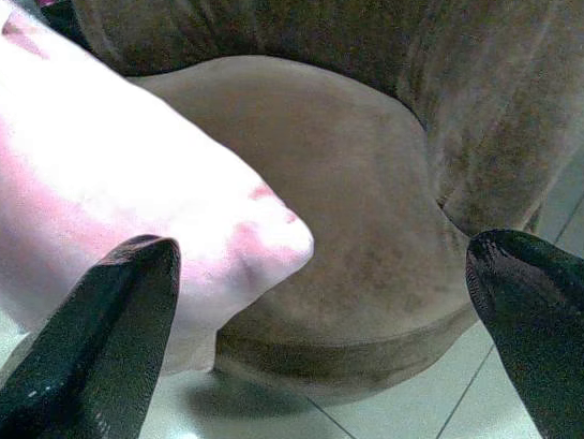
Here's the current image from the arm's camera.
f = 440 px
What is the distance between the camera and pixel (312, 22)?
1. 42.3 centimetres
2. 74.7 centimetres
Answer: 2.
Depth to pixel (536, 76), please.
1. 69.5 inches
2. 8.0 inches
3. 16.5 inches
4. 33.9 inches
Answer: 3.
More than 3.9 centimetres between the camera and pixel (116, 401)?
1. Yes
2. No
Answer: 1.
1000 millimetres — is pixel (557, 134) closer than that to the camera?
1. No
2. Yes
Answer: 2.
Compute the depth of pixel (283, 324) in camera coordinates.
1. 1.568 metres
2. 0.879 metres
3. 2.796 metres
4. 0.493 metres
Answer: 4.
